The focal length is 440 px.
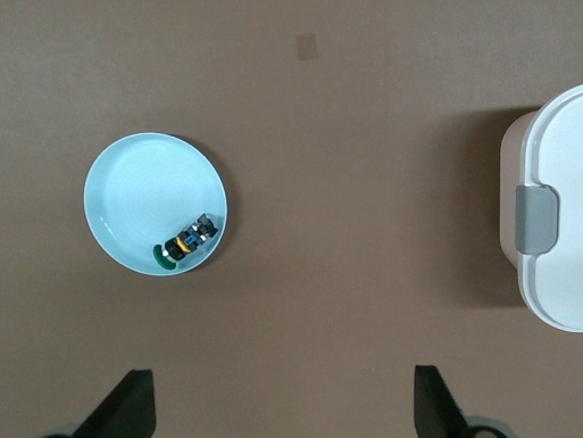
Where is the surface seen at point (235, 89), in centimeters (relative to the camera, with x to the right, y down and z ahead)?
(-6.8, -15.9, 54.0)

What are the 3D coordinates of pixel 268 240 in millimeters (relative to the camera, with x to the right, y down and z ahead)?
(-29, 28, 578)

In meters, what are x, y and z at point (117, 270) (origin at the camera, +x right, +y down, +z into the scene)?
(-0.234, 0.069, 0.608)

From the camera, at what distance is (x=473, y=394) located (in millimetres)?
597

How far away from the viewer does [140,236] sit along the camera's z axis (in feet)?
1.95

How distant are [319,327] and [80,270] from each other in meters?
0.34

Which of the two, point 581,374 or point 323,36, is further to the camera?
point 581,374

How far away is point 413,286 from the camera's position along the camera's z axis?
572 millimetres

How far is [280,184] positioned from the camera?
561mm

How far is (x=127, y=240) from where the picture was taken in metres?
0.60

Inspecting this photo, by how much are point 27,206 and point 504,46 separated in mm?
637

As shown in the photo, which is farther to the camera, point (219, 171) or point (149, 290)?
point (149, 290)

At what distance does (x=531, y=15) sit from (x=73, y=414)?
81.4 centimetres

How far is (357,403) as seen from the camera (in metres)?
0.62

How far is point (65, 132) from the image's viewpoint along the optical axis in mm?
574

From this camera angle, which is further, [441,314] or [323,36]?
[441,314]

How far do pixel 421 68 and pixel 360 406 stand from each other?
0.46m

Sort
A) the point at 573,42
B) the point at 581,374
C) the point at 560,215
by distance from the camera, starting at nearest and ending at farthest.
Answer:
the point at 560,215 < the point at 573,42 < the point at 581,374

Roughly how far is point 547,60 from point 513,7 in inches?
2.93

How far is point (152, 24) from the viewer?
0.53m

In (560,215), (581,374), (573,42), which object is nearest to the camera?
(560,215)

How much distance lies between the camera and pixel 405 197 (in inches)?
21.58

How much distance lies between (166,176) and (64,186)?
0.456 ft
